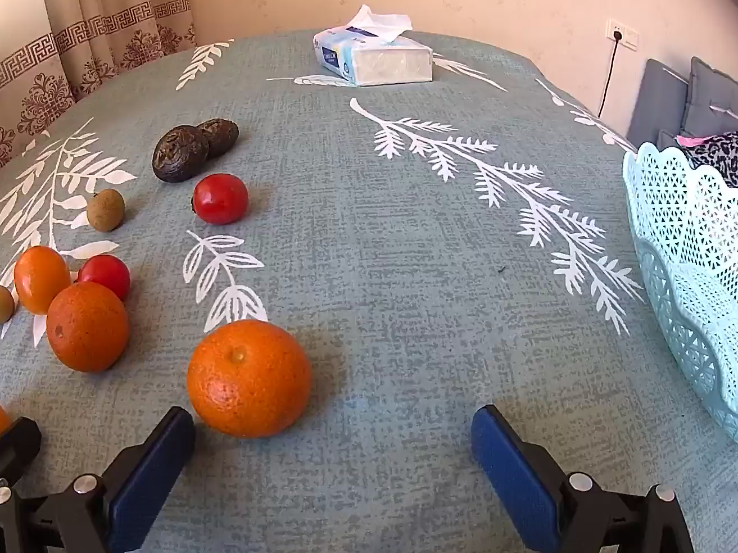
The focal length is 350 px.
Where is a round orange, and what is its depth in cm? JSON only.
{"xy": [249, 377], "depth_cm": 9.3}
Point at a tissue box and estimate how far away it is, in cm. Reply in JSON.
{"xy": [374, 56], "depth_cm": 26.7}
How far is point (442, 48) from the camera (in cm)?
37.8
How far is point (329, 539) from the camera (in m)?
0.087
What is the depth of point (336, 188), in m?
0.189
